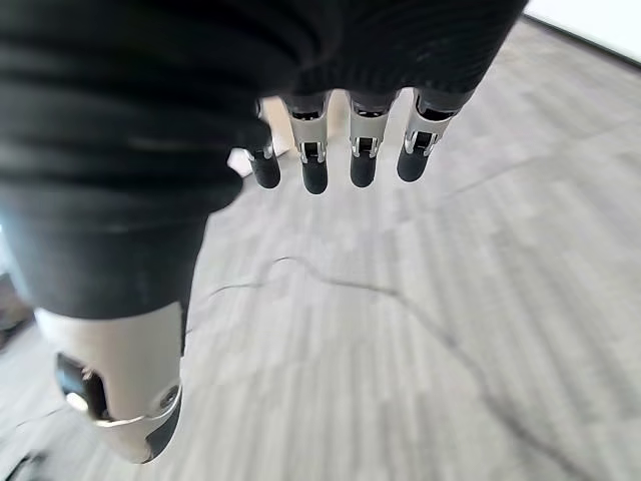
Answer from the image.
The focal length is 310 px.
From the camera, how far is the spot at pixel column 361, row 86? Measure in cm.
7.5 cm
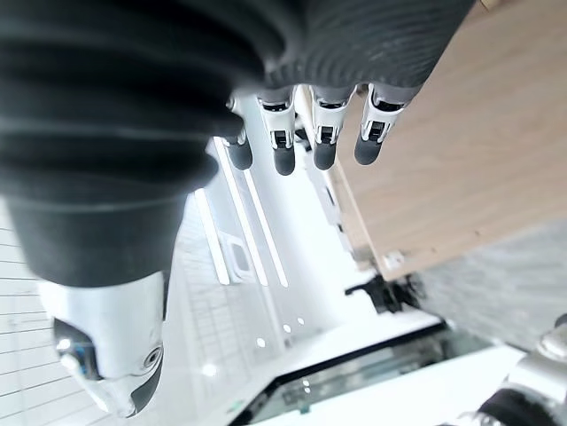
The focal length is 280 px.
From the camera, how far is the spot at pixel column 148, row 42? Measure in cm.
4.5 cm
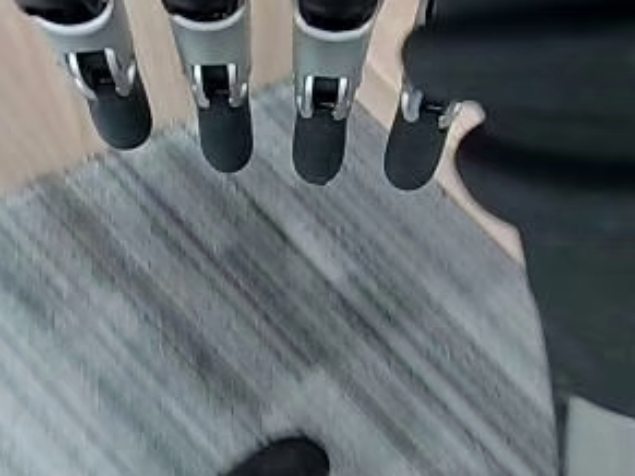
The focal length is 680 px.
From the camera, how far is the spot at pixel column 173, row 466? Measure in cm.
56.0 cm
